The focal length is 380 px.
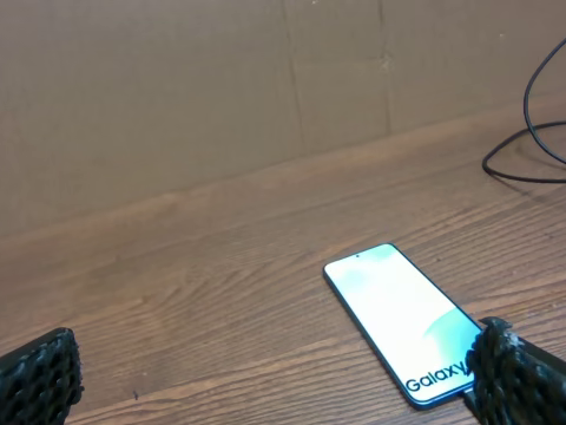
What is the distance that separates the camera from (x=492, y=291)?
0.319 meters

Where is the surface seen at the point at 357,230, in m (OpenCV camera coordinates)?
(0.082, 0.020, 0.428)

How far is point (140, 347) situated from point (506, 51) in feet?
2.263

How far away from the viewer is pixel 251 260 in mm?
414

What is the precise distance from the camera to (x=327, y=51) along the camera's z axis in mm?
576

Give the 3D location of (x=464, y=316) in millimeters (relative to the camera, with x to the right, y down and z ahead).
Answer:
(134, 78, 291)

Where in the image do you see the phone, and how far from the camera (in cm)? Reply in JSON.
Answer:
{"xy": [400, 313], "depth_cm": 30.5}

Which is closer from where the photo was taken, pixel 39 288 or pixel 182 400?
pixel 182 400

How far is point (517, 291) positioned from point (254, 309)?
0.717 feet

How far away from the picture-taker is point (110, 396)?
0.961ft

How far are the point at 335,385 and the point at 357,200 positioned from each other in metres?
0.261

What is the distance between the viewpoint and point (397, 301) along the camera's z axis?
12.44 inches

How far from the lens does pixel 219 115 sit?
583 mm

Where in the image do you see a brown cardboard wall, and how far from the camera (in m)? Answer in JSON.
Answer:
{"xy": [241, 82], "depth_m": 0.569}

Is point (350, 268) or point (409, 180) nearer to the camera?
point (350, 268)

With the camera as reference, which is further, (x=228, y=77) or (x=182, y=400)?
(x=228, y=77)

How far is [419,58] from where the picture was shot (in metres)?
0.610

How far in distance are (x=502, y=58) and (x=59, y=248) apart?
74.7 cm

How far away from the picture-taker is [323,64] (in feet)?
1.915
